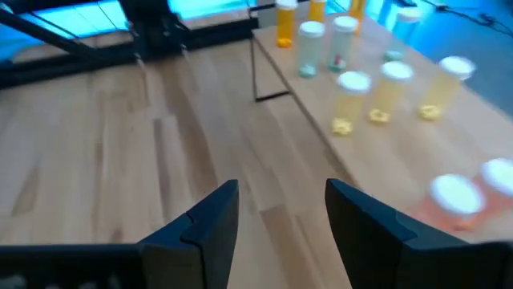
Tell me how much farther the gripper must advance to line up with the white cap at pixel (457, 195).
About 3.7 cm.
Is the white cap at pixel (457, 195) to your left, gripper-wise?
No.
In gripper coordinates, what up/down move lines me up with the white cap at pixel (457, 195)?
Down 2.6 cm.
